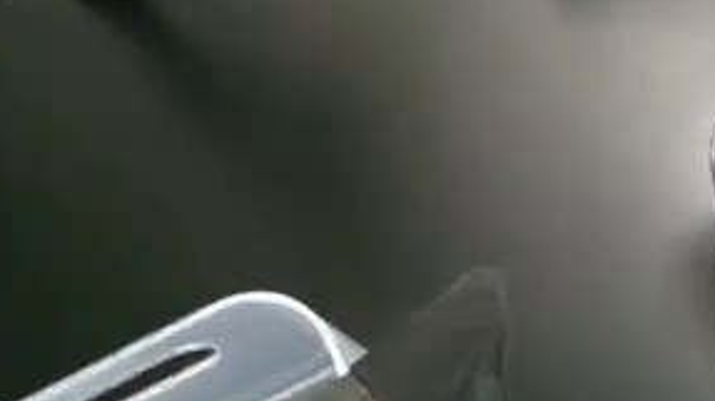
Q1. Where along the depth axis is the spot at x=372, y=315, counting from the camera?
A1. In this image, the depth of the spot at x=372, y=315 is roughly 31.7 cm.

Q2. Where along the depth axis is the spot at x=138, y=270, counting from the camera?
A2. In this image, the depth of the spot at x=138, y=270 is roughly 35.8 cm.

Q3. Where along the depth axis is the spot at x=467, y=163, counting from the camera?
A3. In this image, the depth of the spot at x=467, y=163 is roughly 32.0 cm.

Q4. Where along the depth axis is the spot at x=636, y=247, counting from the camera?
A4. In this image, the depth of the spot at x=636, y=247 is roughly 28.7 cm.

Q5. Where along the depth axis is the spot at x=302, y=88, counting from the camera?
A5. In this image, the depth of the spot at x=302, y=88 is roughly 35.5 cm.

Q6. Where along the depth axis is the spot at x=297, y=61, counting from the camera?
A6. In this image, the depth of the spot at x=297, y=61 is roughly 36.0 cm.

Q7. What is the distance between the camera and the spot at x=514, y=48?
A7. The spot at x=514, y=48 appears at a camera distance of 32.6 cm.

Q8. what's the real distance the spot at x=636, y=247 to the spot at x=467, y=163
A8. The segment joining the spot at x=636, y=247 and the spot at x=467, y=163 has a length of 7.4 cm.

